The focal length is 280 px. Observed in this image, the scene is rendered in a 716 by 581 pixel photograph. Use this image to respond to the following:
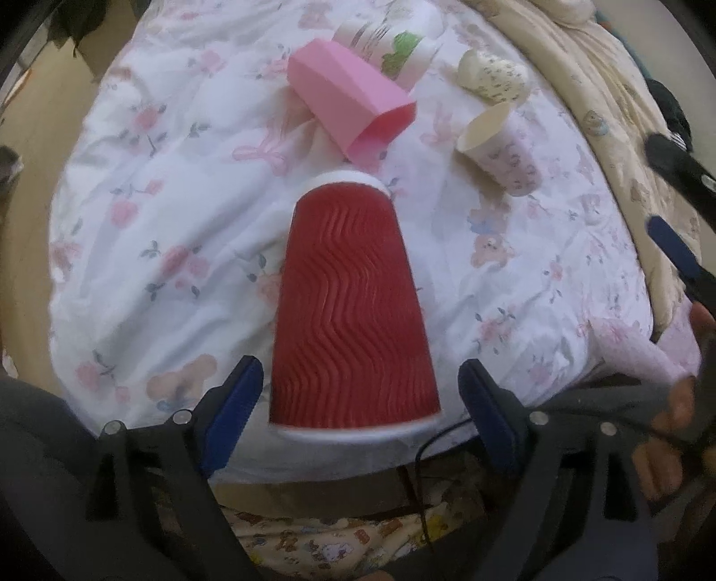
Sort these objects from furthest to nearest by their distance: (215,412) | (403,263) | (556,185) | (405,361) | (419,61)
(556,185), (419,61), (403,263), (405,361), (215,412)

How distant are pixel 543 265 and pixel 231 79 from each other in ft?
1.140

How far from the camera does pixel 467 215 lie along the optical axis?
0.221 metres

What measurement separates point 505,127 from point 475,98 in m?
0.120

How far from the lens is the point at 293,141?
18.2cm

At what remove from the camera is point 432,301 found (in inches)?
7.84

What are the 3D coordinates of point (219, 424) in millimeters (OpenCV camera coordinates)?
(-45, 44, 72)

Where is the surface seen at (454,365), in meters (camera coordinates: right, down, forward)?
(0.070, 0.058, 0.189)

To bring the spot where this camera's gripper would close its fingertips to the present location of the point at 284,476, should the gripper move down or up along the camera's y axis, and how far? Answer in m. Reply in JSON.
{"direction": "down", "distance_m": 0.108}

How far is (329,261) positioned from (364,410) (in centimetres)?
6.1

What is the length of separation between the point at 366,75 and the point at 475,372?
18.7 centimetres

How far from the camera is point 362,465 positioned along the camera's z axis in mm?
191

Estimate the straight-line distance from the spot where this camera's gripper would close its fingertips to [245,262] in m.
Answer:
0.096

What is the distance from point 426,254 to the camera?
0.207 meters

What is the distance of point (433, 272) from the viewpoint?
0.205 meters

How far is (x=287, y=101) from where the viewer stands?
181 mm

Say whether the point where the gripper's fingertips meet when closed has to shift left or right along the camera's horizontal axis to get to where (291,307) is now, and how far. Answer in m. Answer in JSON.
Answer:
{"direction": "left", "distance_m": 0.029}

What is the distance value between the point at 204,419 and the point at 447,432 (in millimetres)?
190

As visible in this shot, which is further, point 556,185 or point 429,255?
point 556,185

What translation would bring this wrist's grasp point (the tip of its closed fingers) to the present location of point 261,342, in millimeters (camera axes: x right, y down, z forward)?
(-61, 0, 32)

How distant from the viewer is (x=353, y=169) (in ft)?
0.652

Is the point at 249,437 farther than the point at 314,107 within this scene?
No

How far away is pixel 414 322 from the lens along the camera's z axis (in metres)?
0.116

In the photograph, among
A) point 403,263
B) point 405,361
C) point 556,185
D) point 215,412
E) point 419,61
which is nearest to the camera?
point 215,412

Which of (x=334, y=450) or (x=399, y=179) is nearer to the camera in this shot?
(x=334, y=450)

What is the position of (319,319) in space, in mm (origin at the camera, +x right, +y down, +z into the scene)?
(-15, 13, 104)
